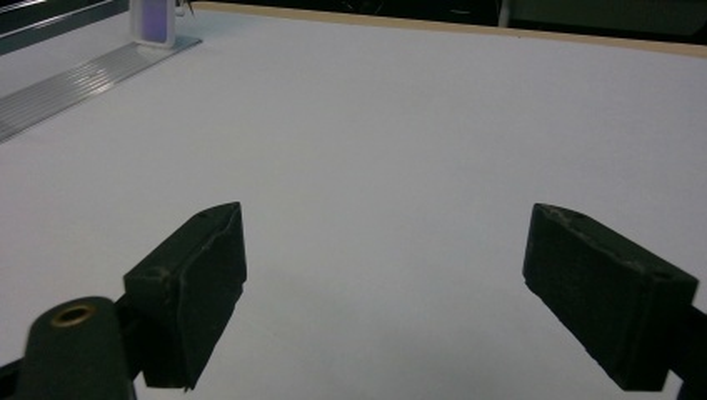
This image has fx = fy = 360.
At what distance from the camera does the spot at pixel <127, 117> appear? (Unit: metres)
I'd estimate 0.330 m.
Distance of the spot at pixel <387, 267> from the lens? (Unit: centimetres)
I'd say 18.7 cm.
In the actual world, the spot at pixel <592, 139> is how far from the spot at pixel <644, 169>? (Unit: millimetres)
Approximately 37 mm.
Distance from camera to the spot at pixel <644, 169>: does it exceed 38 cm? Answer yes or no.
No
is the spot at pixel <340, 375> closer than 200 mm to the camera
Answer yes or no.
Yes
